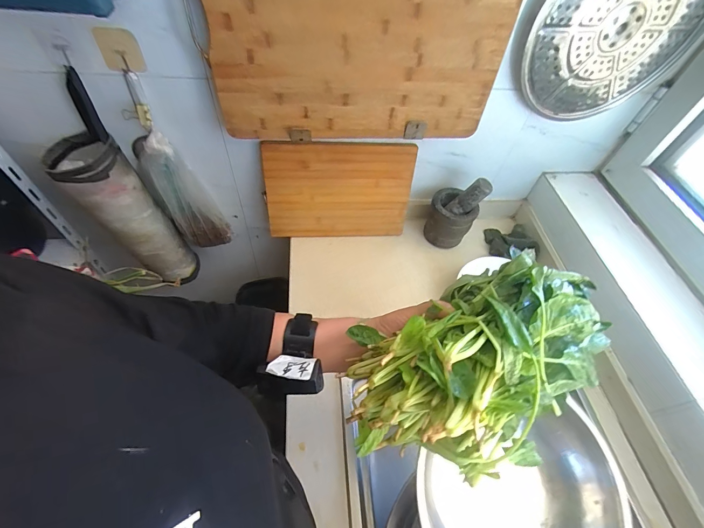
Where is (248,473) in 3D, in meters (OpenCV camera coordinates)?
(-0.073, 0.148, 0.233)

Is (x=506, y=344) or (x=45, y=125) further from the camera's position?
(x=45, y=125)

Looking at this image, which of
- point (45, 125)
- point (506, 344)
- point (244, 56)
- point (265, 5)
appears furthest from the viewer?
point (45, 125)

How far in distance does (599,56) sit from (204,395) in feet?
2.547

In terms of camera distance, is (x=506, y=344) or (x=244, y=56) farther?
(x=244, y=56)

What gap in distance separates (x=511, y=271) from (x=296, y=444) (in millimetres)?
408

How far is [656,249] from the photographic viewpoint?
0.685 m

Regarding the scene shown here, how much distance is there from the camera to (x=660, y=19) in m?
0.539

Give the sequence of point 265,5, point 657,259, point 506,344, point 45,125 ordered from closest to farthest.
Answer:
1. point 506,344
2. point 265,5
3. point 45,125
4. point 657,259

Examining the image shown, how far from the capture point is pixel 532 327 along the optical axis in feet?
0.999

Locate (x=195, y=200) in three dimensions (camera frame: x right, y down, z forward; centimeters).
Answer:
(-32.0, -13.1, 67.6)

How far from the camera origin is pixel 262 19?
17.92 inches

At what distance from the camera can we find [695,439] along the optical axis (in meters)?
0.491

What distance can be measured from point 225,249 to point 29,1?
580mm

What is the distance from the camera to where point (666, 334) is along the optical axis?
558 mm

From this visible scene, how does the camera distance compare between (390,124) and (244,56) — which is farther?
(390,124)

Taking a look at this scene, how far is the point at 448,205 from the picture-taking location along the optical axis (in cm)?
75.4

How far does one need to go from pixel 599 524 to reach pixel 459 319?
37.5 centimetres

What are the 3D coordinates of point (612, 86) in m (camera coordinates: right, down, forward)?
(0.490, -0.334, 0.622)

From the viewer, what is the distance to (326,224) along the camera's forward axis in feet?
2.477

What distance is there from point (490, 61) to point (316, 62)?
283 millimetres

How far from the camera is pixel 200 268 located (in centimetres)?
90.7

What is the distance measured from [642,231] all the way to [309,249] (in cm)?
72.9
